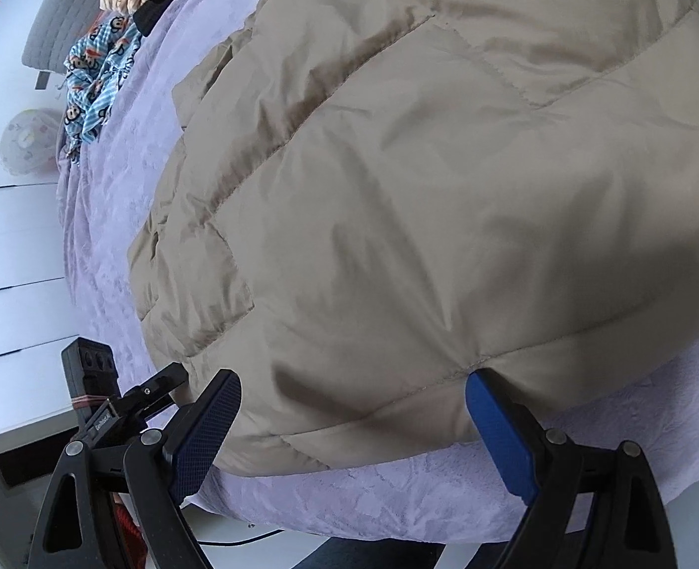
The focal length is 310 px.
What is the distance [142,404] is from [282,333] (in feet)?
0.57

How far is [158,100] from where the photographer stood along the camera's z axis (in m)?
0.34

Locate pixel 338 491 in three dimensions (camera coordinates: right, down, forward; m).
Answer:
(-0.008, 0.160, 0.200)

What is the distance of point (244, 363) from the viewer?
163 mm

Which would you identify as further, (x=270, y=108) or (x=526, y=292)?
(x=270, y=108)

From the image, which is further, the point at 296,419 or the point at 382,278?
the point at 296,419

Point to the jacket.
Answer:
(459, 174)

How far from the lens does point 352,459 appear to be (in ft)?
0.49

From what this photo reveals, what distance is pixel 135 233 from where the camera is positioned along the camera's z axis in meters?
0.39

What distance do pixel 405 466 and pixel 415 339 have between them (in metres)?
0.11

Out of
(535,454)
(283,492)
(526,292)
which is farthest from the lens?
(283,492)

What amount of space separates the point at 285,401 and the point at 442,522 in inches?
5.25

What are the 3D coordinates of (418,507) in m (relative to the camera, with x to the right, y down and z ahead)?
(0.046, 0.147, 0.161)

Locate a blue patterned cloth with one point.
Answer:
(96, 75)

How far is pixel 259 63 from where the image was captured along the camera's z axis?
13.5 cm

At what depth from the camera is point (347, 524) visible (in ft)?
0.63

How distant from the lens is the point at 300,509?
217 millimetres

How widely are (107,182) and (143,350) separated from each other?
14.29 inches

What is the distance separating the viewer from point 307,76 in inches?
4.57
